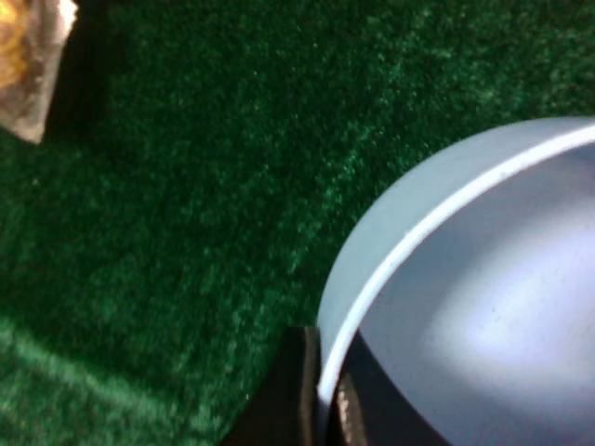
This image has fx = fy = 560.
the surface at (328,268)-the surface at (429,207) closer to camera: The surface at (429,207).
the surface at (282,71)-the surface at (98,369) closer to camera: The surface at (282,71).
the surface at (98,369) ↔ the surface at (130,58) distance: 101 mm.
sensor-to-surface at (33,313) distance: 186 mm.
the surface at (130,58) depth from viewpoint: 166 mm.
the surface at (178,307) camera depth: 181 mm.
